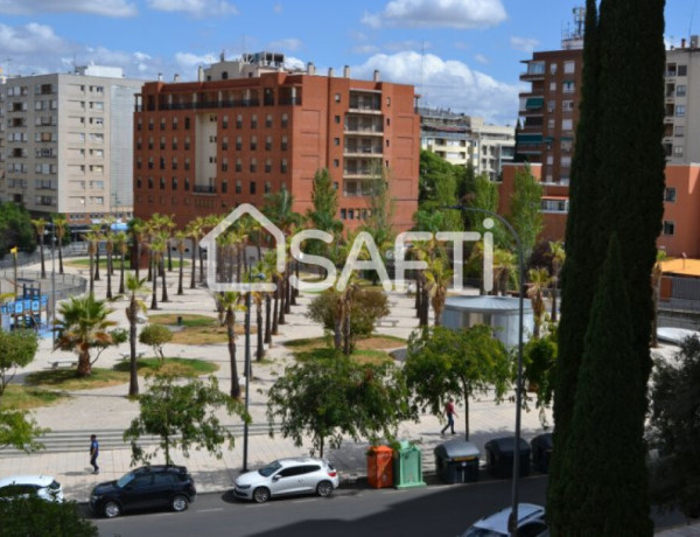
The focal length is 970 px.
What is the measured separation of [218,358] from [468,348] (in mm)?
20069

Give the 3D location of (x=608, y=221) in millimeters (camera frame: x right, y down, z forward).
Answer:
(5182, -948, 19547)

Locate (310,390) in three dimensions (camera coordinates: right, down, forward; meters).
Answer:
(-1.14, 3.56, 28.44)

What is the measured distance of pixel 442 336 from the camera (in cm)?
3167

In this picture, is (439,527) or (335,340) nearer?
(439,527)

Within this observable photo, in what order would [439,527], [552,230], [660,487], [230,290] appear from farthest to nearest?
[552,230] → [230,290] → [439,527] → [660,487]

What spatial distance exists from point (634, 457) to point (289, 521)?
35.4 feet

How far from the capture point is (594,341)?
57.0 feet

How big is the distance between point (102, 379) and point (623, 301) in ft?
99.9

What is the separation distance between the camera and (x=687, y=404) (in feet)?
65.5

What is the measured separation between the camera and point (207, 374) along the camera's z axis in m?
44.3

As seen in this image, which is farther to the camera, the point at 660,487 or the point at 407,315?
the point at 407,315

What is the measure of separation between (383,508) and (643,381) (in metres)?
9.63

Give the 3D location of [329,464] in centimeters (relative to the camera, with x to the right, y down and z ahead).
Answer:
(-60, 577, 2877)

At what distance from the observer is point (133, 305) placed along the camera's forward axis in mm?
40969

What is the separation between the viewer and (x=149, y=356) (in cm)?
4788

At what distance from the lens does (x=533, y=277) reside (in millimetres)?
51688

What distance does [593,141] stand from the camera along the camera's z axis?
66.4ft

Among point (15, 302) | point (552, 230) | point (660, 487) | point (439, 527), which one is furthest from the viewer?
point (552, 230)

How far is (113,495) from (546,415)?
19.1 m

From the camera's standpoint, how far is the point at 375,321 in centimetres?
5197

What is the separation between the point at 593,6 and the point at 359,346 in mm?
32601

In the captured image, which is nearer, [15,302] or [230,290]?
[230,290]
